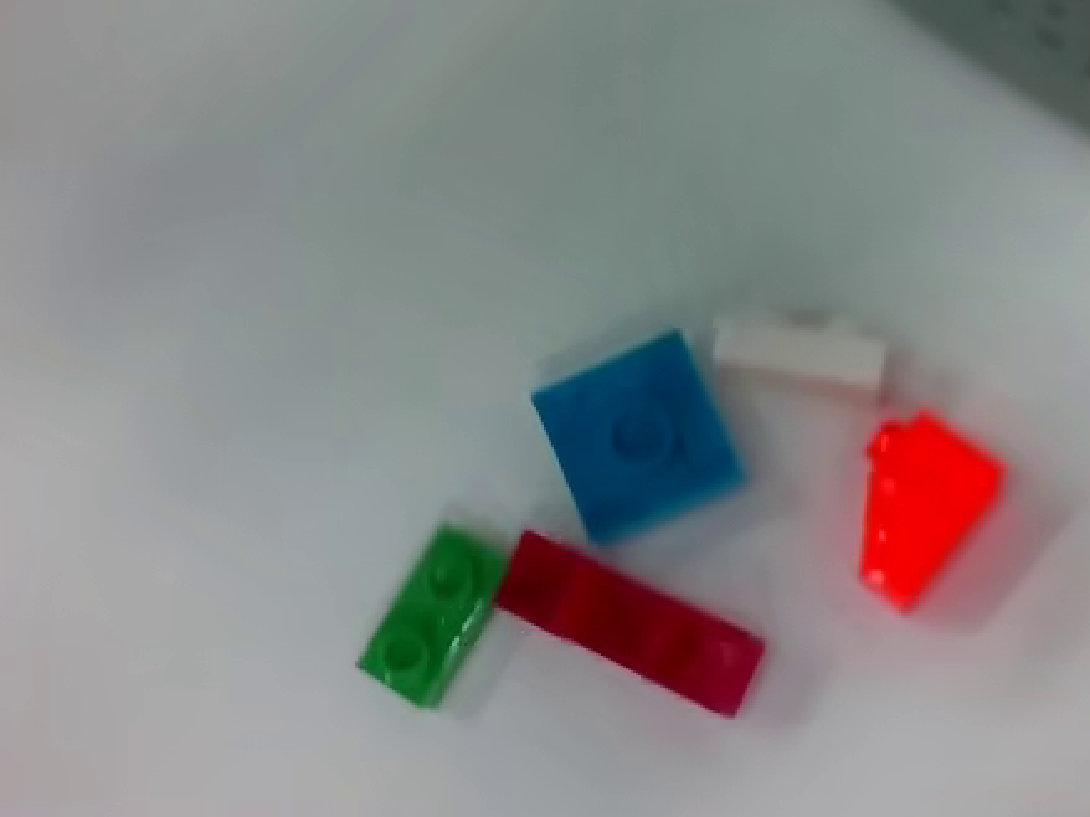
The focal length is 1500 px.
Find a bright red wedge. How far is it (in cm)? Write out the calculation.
Pixel: (924, 502)
Opposite edges: (860, 567), (963, 433)
Size in pixels = √((963 − 860)² + (567 − 433)²) = 169 px
Real size ≈ 3.0 cm
Depth = focal length × real size ÷ size in pixels = 1500 × 3.0 ÷ 169 = 26.6 cm
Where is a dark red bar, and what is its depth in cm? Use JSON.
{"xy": [631, 624], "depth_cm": 27.6}
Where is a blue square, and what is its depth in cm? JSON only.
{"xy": [639, 433], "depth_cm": 28.3}
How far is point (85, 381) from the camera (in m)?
0.316
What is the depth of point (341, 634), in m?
0.291
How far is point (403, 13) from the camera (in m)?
0.328
